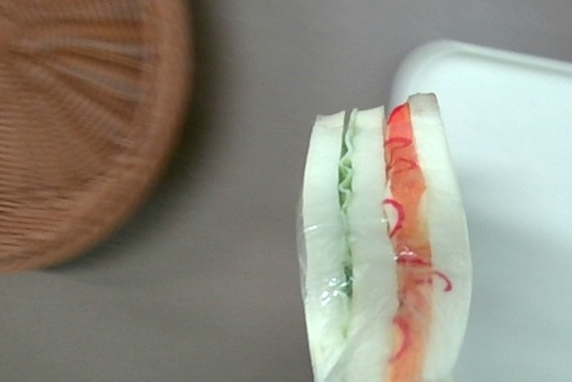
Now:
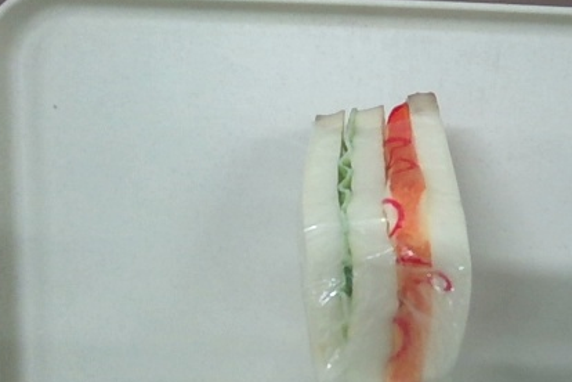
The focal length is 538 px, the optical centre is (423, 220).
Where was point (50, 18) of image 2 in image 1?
[445, 61]
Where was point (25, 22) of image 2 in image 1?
[428, 62]
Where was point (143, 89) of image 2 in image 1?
[500, 120]
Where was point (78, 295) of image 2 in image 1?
hidden
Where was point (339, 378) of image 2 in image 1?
moved
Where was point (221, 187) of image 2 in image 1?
[541, 196]
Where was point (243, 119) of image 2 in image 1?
[567, 152]
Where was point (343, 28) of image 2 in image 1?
out of view
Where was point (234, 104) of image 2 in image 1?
[563, 141]
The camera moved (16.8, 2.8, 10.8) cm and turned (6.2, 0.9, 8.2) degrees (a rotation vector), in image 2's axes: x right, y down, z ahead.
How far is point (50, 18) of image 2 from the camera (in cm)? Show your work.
Match in image 1: (445, 61)
Lens distortion: small
Without the rotation = (445, 61) rotated by (-6.2, -0.9, -8.2) degrees = (418, 122)
Disparity in x = 418 - 50 = 368 px
Pixels from centre = 418 - 423 = -5 px
Depth = (focal length · move right - pixels from centre · move ahead) / disparity = (538 · 16.8 - (-5) · 10.8) / 368 = (9038.4 - (-54)) / 368 = 9092.4 / 368 = 24.7 cm
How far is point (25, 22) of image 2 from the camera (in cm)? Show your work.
Match in image 1: (428, 62)
Lens distortion: small
Without the rotation = (428, 62) rotated by (-6.2, -0.9, -8.2) degrees = (402, 125)
Disparity in x = 402 - 25 = 377 px
Pixels from centre = 402 - 423 = -21 px
Depth = (focal length · move right - pixels from centre · move ahead) / disparity = (538 · 16.8 - (-21) · 10.8) / 377 = (9038.4 - (-226.8)) / 377 = 9265.2 / 377 = 24.6 cm
